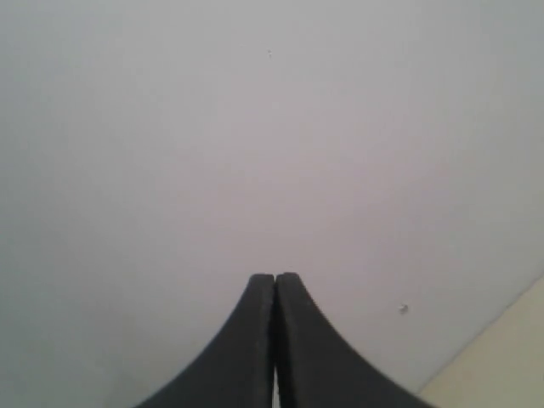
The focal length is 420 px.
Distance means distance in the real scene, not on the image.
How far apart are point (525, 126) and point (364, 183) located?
0.779 ft

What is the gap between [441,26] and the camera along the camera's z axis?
55.9 centimetres

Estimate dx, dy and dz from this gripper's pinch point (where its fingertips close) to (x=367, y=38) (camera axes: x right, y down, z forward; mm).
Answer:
(136, -246, 477)

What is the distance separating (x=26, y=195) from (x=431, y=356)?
911 mm

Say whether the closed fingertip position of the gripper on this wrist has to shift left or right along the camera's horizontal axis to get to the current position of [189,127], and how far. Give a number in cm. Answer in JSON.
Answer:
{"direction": "left", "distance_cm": 14.3}

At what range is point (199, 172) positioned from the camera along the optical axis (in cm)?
74.6

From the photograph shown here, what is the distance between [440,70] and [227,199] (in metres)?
0.397

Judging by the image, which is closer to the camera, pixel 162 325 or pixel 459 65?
pixel 459 65

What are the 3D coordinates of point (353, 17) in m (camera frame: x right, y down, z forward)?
(0.116, -0.240, 0.592)

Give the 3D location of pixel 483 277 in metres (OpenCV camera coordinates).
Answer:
(0.347, 0.146, 0.691)

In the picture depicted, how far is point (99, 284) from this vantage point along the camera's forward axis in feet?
2.767

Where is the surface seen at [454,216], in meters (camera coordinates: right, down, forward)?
(0.289, 0.044, 0.663)

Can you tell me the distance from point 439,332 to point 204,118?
0.568 meters

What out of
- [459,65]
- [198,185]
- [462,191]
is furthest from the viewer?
[198,185]

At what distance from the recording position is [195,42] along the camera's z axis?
66.7 centimetres

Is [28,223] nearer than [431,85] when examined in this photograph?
No

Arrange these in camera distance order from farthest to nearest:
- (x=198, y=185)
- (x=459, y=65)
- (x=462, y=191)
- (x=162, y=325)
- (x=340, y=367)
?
(x=162, y=325) → (x=198, y=185) → (x=462, y=191) → (x=459, y=65) → (x=340, y=367)

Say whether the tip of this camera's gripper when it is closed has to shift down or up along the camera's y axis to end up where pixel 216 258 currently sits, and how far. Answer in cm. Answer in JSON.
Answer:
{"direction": "down", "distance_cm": 9.8}

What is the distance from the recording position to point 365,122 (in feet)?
2.124

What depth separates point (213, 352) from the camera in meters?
0.078

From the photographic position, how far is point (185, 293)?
2.686 feet

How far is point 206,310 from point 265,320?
0.762m

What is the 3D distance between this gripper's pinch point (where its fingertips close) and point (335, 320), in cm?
76.5

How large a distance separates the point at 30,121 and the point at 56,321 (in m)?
0.418

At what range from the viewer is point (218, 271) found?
2.570 ft

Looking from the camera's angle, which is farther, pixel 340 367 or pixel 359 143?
pixel 359 143

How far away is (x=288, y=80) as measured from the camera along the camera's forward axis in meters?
0.655
